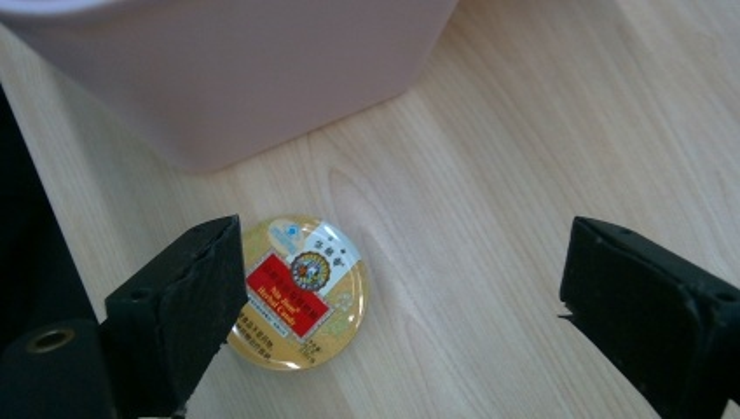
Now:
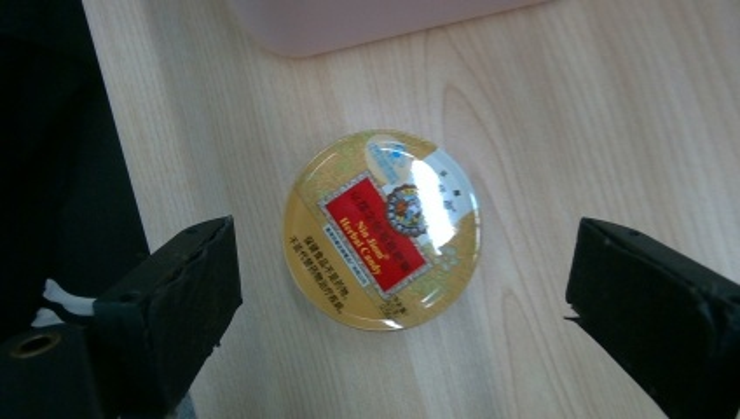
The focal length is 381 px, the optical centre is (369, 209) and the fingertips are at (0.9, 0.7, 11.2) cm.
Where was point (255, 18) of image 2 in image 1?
[172, 152]
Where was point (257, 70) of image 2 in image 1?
[181, 186]
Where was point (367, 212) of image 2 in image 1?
[277, 279]
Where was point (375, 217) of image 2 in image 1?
[284, 281]
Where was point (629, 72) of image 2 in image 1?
[464, 135]
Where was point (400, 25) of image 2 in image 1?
[287, 132]
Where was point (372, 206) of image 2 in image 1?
[280, 274]
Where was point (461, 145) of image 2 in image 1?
[350, 212]
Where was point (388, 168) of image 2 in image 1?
[287, 243]
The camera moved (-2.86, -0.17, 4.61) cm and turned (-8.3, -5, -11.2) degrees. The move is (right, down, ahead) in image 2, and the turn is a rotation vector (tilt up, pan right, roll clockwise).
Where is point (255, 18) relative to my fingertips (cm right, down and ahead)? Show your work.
In image 1: (172, 152)
Lens distortion: small
Without the rotation = (172, 152) rotated by (8.3, 5, 11.2) degrees = (225, 63)
Parallax in y = 63 - 18 = 45 px
Pixels from centre = 63 - 209 = -146 px
Depth = (focal length * move down - pixels from centre * move ahead) / parallax = (381 * (-0.17) - (-146) * 4.61) / 45 = (-64.77 - (-673.06)) / 45 = 608.29 / 45 = 13.5 cm
Right of the camera = (x - centre x) * depth / focal length = (255 - 369) * 13.5 / 381 = -4.0 cm
Down from the camera = (y - centre y) * depth / focal length = (18 - 209) * 13.5 / 381 = -6.8 cm
From the fingertips = (right, down, depth) - fingertips = (-4.0, -6.8, 13.5) - (0.9, 0.7, 11.2) = (-4.9, -7.5, 2.3) cm
Between the fingers? no
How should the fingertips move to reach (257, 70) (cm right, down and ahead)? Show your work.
In image 1: (181, 186)
Lens distortion: small
Without the rotation = (181, 186) rotated by (8.3, 5, 11.2) degrees = (230, 99)
Parallax in y = 99 - 70 = 29 px
Pixels from centre = 99 - 209 = -110 px
Depth = (focal length * move down - pixels from centre * move ahead) / parallax = (381 * (-0.17) - (-110) * 4.61) / 29 = (-64.77 - (-507.1)) / 29 = 442.33 / 29 = 15.3 cm
Right of the camera = (x - centre x) * depth / focal length = (257 - 369) * 15.3 / 381 = -4.5 cm
Down from the camera = (y - centre y) * depth / focal length = (70 - 209) * 15.3 / 381 = -5.6 cm
From the fingertips = (right, down, depth) - fingertips = (-4.5, -5.6, 15.3) - (0.9, 0.7, 11.2) = (-5.4, -6.3, 4.1) cm
Between the fingers? no
